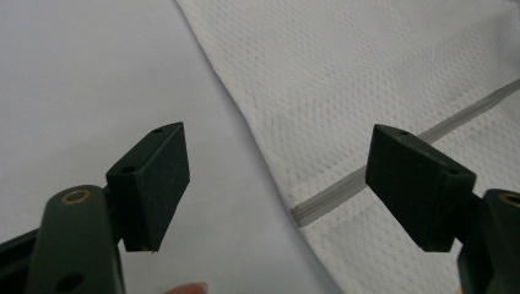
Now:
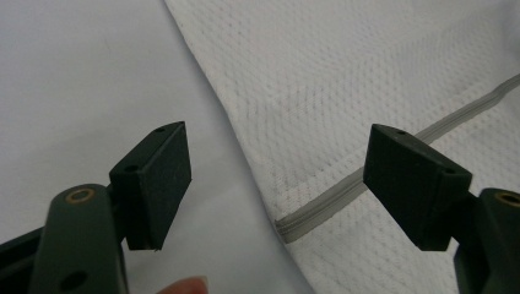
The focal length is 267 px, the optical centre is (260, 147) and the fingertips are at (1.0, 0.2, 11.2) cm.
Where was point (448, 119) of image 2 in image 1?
[446, 123]
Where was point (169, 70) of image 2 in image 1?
[200, 90]
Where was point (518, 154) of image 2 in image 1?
[516, 153]
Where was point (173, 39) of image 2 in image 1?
[203, 66]
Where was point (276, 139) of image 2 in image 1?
[289, 143]
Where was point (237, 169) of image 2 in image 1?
[256, 168]
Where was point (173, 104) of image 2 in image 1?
[203, 118]
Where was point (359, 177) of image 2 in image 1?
[363, 174]
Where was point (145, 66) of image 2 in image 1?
[181, 88]
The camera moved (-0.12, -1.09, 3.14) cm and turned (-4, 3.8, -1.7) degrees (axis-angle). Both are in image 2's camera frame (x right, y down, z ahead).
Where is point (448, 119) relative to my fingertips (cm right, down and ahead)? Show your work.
Match in image 1: (446, 123)
Lens distortion: small
With the camera's turn undone = (446, 123) rotated by (4, -3.8, 1.7) degrees = (423, 111)
Shift in x = 423 - 448 = -25 px
Pixels from centre = 423 - 260 = 163 px
Depth = (focal length * move right - pixels from centre * move ahead) / shift = (267 * (-0.12) - 163 * 3.14) / (-25) = (-32.04 - 511.82) / (-25) = -543.86 / (-25) = 21.8 cm
Right of the camera ~ 15.5 cm
Down from the camera ~ -2.3 cm
Offset = (right, down, depth) - fingertips = (15.5, -2.3, 21.8) - (1.0, 0.2, 11.2) = (14.5, -2.5, 10.6) cm
Between the fingers? no
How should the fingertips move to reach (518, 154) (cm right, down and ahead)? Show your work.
Match in image 1: (516, 153)
Lens distortion: small
With the camera's turn undone = (516, 153) rotated by (4, -3.8, 1.7) degrees = (484, 141)
Shift in x = 484 - 518 = -34 px
Pixels from centre = 484 - 260 = 224 px
Depth = (focal length * move right - pixels from centre * move ahead) / shift = (267 * (-0.12) - 224 * 3.14) / (-34) = (-32.04 - 703.36) / (-34) = -735.4 / (-34) = 21.6 cm
Right of the camera ~ 21.1 cm
Down from the camera ~ 0.6 cm
Offset = (right, down, depth) - fingertips = (21.1, 0.6, 21.6) - (1.0, 0.2, 11.2) = (20.1, 0.4, 10.4) cm
Between the fingers? no
